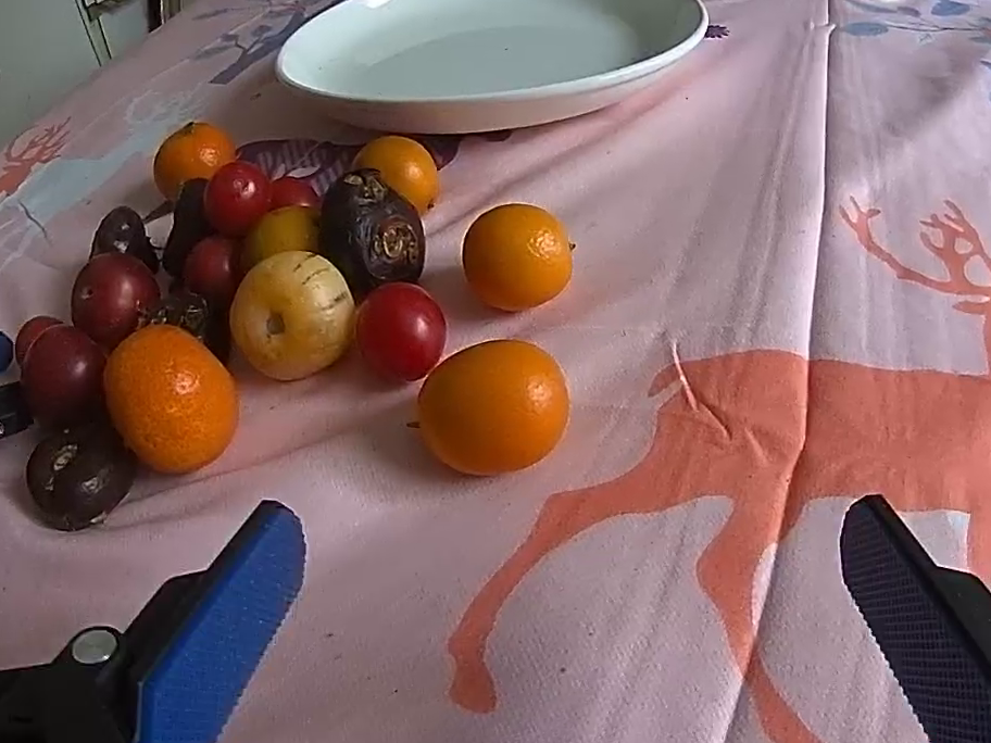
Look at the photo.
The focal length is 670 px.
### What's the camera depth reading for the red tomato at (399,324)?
About 7.8 inches.

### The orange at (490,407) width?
That'd be about 1.6 inches.

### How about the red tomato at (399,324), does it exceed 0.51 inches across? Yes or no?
Yes.

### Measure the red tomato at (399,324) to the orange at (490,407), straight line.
About 1.9 inches, straight-line.

